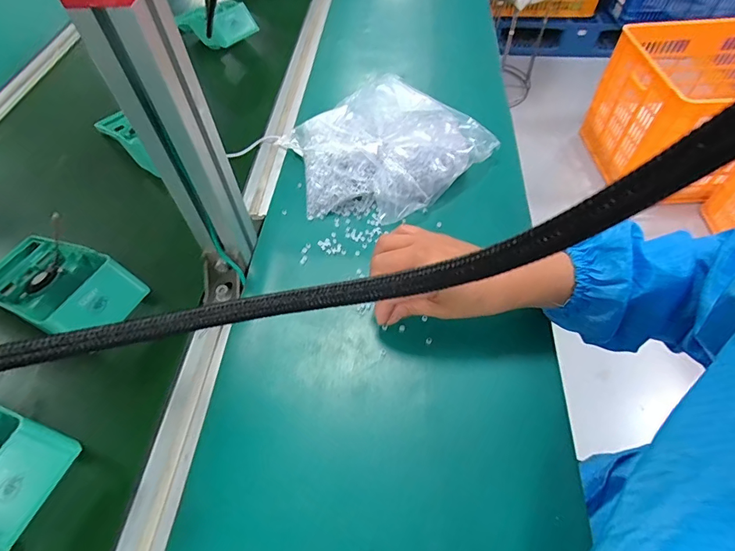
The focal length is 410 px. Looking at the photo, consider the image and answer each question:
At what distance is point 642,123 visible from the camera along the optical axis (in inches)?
53.51

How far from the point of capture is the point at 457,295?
34.3 cm

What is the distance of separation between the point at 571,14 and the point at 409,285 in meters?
2.31

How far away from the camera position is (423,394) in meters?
0.36

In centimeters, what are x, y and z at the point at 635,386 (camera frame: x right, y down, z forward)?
(70.3, 29.1, 108.8)

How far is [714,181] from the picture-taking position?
137.8 centimetres

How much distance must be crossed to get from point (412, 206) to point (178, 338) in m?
0.28

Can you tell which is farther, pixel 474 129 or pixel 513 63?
pixel 513 63

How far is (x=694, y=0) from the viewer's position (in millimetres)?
1870

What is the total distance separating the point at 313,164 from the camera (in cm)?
48.0

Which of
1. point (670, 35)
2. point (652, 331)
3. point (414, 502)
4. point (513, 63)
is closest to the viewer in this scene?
point (414, 502)

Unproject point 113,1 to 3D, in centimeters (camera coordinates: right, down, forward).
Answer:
(-13.8, -14.9, 22.5)

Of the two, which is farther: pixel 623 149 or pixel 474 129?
pixel 623 149

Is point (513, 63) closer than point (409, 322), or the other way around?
point (409, 322)

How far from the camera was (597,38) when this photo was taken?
2059 millimetres

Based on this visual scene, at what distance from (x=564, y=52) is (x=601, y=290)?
7.525 feet

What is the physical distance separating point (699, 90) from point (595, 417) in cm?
147.9

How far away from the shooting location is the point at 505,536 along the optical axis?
0.30 metres

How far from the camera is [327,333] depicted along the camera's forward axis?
38.4cm

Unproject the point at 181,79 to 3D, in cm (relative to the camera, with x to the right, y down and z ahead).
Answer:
(-12.6, -13.3, 28.1)

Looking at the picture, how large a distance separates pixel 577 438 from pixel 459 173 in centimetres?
98.2

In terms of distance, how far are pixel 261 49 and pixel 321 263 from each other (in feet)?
1.67

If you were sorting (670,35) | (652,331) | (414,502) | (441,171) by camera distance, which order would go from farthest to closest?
(670,35) > (441,171) > (652,331) > (414,502)
